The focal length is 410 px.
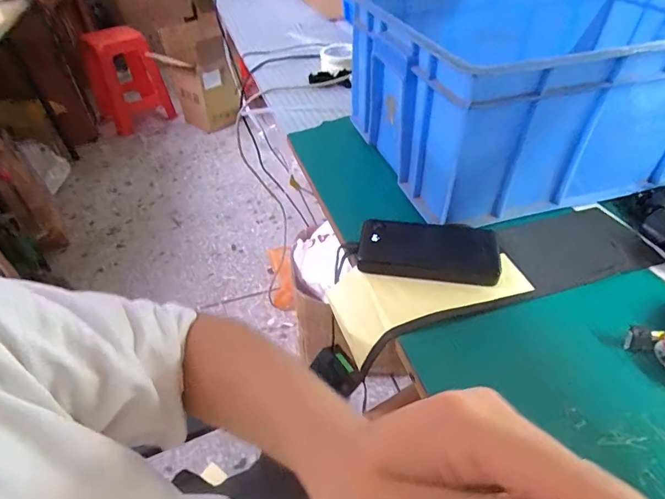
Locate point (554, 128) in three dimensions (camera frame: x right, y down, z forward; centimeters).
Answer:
(24.3, -13.3, 45.7)

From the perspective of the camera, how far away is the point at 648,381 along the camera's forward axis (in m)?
0.366

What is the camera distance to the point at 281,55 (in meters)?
1.092

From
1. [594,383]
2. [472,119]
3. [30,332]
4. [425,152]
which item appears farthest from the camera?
[425,152]

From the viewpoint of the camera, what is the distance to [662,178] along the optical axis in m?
0.571

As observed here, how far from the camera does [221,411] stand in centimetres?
30.4

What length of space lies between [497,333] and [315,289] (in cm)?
71.8

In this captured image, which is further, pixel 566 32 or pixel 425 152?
pixel 566 32

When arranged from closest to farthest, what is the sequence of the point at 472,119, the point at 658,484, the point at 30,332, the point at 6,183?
1. the point at 30,332
2. the point at 658,484
3. the point at 472,119
4. the point at 6,183

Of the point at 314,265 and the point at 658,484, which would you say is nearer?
the point at 658,484

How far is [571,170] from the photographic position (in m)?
0.512

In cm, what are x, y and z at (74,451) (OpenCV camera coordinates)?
(-13.8, 10.8, 21.7)

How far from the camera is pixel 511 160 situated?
0.470 m

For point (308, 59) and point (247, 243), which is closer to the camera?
point (308, 59)

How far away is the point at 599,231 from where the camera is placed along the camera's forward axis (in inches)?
20.06

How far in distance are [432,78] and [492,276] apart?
22.8 centimetres

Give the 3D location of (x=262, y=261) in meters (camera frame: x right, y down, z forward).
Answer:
(-0.280, 0.047, 1.640)

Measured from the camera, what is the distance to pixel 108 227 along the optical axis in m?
1.988

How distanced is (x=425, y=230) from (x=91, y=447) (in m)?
0.383

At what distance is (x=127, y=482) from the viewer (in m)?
0.241

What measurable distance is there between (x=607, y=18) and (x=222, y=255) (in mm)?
1445

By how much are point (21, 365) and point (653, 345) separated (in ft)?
1.593

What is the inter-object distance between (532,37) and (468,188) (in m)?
0.491
